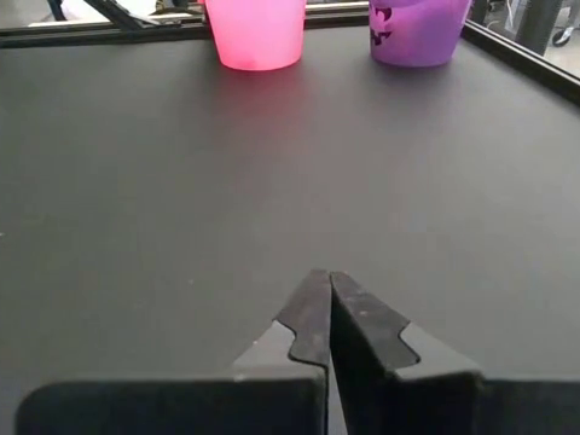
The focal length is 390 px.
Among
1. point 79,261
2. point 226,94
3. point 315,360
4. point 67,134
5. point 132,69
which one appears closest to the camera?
point 315,360

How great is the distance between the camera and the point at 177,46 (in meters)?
0.597

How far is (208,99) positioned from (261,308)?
300 mm

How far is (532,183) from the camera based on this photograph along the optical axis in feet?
0.997

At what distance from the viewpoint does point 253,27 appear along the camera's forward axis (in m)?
0.465

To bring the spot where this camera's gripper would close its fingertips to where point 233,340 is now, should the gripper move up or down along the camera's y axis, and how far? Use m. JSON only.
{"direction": "down", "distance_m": 0.045}

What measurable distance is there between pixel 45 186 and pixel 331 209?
23.5cm

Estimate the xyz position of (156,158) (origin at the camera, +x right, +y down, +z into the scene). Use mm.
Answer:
(-119, -52, 351)

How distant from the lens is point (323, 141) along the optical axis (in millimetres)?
362

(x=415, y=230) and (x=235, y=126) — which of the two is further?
(x=235, y=126)

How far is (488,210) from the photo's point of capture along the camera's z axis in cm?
28.0

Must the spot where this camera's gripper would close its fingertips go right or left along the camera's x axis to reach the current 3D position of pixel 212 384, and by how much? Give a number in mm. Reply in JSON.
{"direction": "left", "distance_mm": 19}

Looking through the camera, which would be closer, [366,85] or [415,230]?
[415,230]

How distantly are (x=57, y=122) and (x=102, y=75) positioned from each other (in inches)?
5.19

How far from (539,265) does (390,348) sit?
0.729 ft

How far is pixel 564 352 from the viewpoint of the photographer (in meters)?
0.194

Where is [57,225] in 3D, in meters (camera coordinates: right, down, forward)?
(-0.168, 0.006, 0.283)

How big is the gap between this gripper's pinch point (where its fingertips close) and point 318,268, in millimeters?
135

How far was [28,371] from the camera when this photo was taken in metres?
0.195

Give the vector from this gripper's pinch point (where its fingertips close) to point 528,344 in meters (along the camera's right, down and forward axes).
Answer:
(0.110, 0.046, 0.088)

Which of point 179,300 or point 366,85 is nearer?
point 179,300

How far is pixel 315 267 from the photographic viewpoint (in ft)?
0.800

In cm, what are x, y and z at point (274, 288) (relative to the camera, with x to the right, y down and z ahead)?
(-0.9, 4.2, 23.2)

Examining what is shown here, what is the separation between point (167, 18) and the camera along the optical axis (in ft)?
2.090

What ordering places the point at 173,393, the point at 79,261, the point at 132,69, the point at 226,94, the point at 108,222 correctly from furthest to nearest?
the point at 132,69 → the point at 226,94 → the point at 108,222 → the point at 79,261 → the point at 173,393

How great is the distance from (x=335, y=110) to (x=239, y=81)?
0.461ft

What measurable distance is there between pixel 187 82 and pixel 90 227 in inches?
10.55
